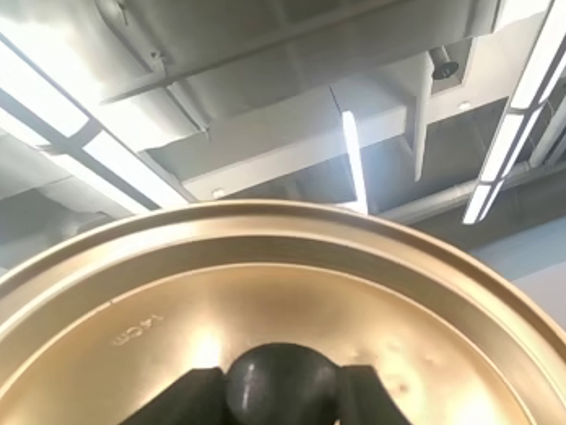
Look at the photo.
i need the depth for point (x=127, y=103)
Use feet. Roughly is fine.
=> 7 feet
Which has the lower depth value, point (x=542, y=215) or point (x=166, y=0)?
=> point (x=166, y=0)
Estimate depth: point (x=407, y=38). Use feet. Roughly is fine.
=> 7 feet
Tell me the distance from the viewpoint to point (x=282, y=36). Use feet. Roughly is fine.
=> 6 feet
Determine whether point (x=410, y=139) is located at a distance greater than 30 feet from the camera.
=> no
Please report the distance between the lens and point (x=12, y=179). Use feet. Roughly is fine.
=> 8 feet
